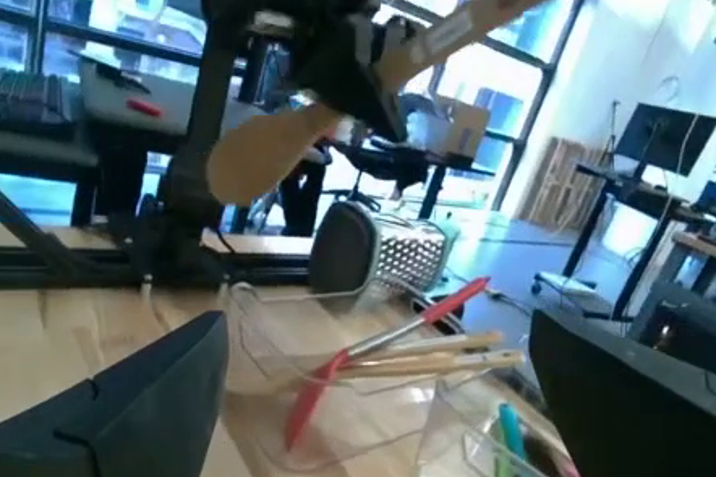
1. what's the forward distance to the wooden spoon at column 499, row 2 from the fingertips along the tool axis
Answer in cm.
24.9 cm.
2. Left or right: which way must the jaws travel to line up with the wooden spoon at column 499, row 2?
Right.
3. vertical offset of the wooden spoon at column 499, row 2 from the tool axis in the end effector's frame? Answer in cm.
Up by 7.8 cm.
